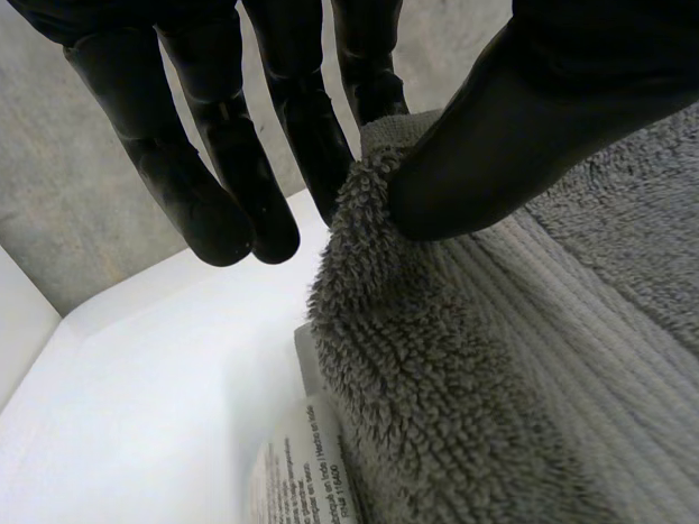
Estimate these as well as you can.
Looking through the camera, the spot at (165,238) is about 61 cm away.
In camera coordinates, the spot at (497,18) has a depth of 74 cm.
distance from the spot at (497,18) to the spot at (40,45) is roughly 67 cm
The segment joining the spot at (20,395) and the spot at (312,241) has a length of 40 cm.
Relative to the camera, the spot at (312,241) sits at a depth of 54 cm.
